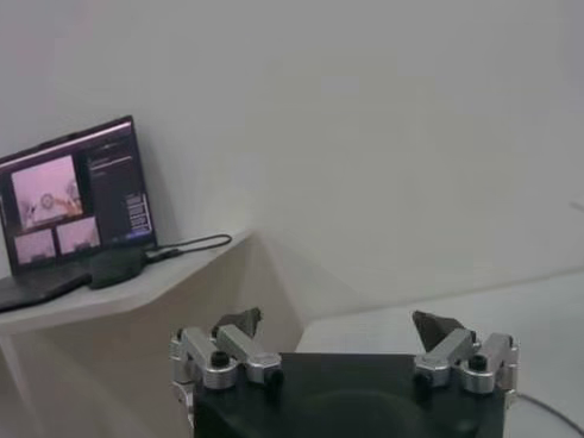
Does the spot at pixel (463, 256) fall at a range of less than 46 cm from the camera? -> No
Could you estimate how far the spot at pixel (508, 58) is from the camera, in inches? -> 22.9 in
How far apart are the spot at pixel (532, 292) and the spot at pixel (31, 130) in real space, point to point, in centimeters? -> 99.7 cm
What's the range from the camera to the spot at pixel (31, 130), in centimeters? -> 84.5 cm
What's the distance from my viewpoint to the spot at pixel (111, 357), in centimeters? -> 90.1 cm
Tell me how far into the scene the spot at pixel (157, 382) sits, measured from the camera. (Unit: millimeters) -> 881 mm
